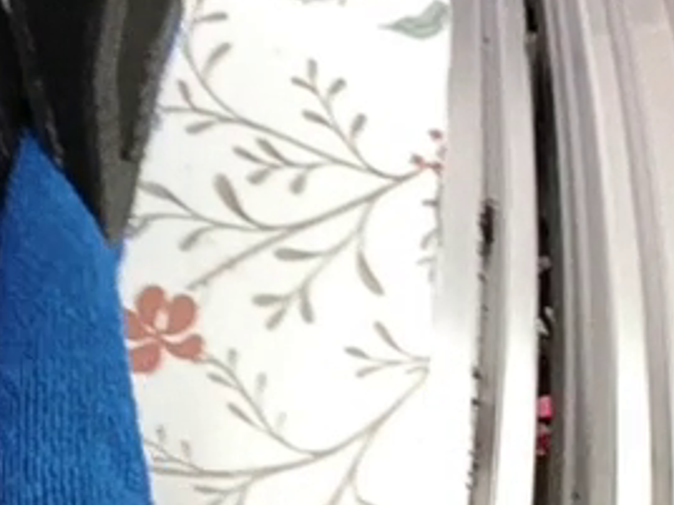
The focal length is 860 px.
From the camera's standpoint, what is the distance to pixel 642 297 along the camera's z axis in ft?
0.692

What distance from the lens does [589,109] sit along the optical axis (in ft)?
0.793

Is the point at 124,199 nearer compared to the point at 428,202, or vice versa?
the point at 124,199

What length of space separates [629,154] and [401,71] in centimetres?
7.3

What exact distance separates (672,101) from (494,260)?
0.089 meters

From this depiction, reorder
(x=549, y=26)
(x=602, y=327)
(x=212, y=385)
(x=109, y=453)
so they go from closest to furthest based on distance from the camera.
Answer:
(x=109, y=453), (x=212, y=385), (x=602, y=327), (x=549, y=26)

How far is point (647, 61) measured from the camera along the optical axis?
26.2cm

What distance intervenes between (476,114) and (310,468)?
10.6cm

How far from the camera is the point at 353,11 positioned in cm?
22.4

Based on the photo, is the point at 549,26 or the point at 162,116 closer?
the point at 162,116

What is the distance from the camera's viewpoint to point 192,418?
0.509 feet

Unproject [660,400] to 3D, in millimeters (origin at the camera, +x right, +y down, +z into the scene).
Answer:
(79, 37, 198)

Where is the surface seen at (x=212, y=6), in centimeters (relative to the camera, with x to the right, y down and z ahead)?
(-3.1, -6.2, 20.7)

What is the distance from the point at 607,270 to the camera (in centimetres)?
21.3

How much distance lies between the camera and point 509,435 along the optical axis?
0.196 m

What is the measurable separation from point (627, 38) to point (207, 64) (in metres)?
0.147

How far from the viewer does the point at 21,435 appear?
10.5 centimetres
